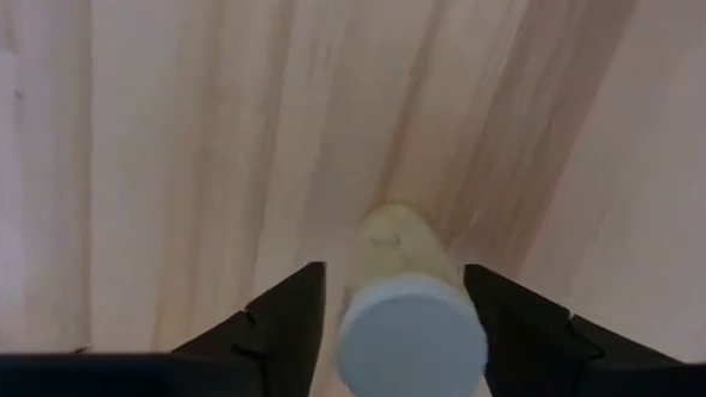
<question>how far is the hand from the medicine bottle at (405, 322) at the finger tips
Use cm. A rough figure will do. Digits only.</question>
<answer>5</answer>
